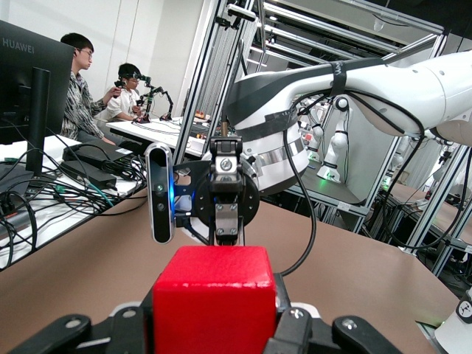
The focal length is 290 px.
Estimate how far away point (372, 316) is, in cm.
75.6
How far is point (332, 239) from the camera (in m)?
1.216
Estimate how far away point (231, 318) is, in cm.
11.3
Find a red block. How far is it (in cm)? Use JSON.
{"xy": [214, 293], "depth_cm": 11.2}
